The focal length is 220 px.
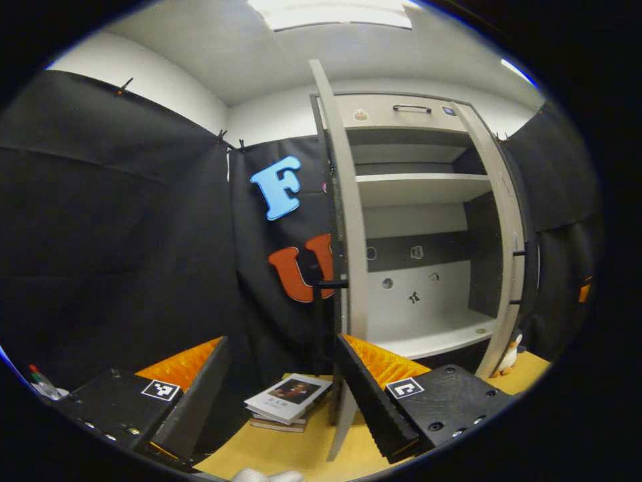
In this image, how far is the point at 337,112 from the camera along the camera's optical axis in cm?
18.6

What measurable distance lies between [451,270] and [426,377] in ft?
2.289

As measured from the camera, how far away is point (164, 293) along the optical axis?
23.28 inches

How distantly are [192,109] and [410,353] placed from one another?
6.038ft

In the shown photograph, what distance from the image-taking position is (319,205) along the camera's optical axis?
3.351ft

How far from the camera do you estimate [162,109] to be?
0.521 metres

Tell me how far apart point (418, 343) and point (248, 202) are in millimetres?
1002

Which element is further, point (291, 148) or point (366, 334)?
point (291, 148)

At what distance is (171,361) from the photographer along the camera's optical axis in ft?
0.276

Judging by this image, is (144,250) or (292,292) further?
(292,292)

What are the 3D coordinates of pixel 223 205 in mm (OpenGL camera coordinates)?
(-472, 202, -966)

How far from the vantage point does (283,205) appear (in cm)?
103.9

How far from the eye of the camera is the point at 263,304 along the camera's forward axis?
40.51 inches

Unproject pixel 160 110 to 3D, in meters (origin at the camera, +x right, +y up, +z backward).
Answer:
(-0.593, 0.600, -0.516)

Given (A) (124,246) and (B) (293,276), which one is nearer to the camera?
(A) (124,246)

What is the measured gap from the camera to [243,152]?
41.84 inches

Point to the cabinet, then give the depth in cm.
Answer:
(423, 201), 62.2 cm

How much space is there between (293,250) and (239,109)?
152.3 cm
